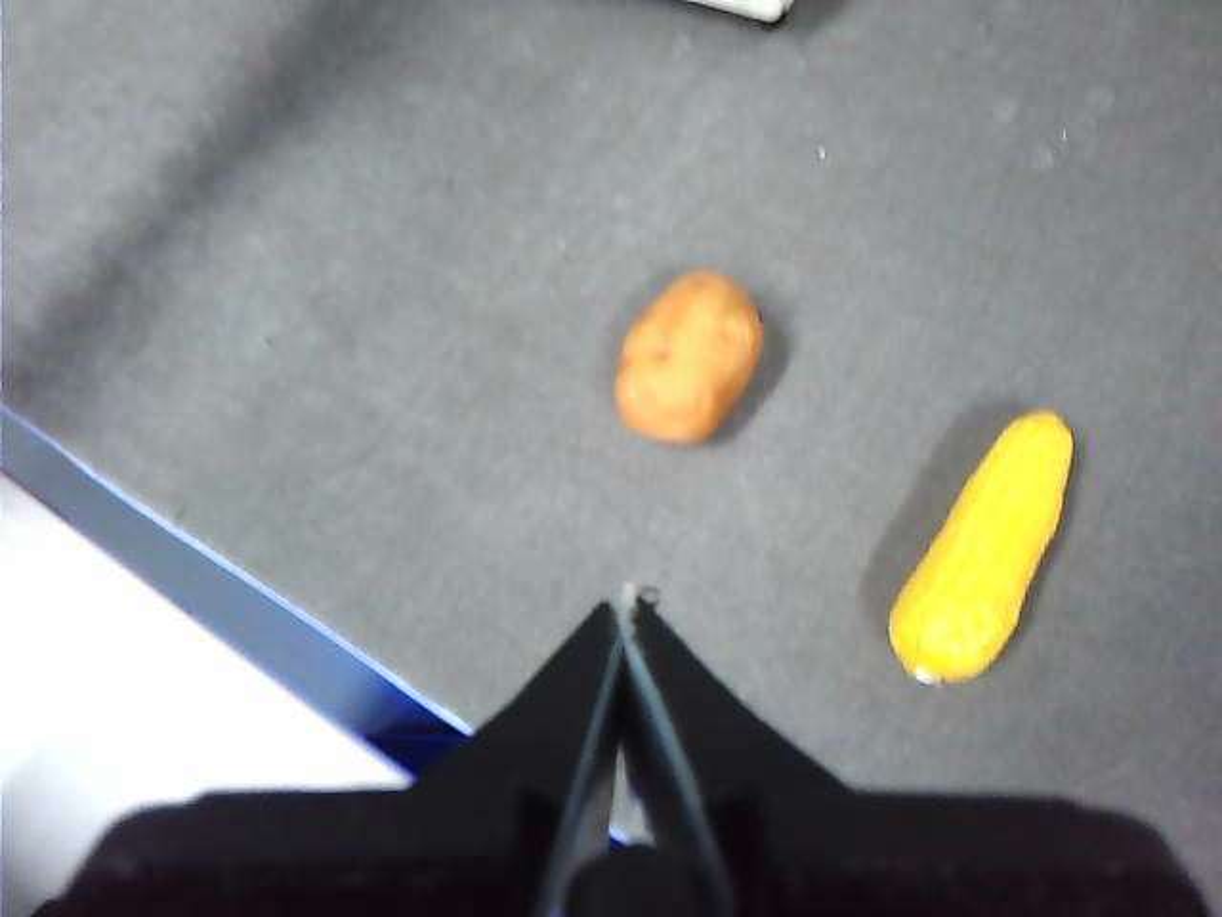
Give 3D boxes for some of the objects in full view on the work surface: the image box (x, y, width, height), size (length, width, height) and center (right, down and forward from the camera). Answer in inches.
brown potato: [615, 271, 149, 172]; [3.3, 2.2, 2.2]; [1.6, -1.7, 16.9] in

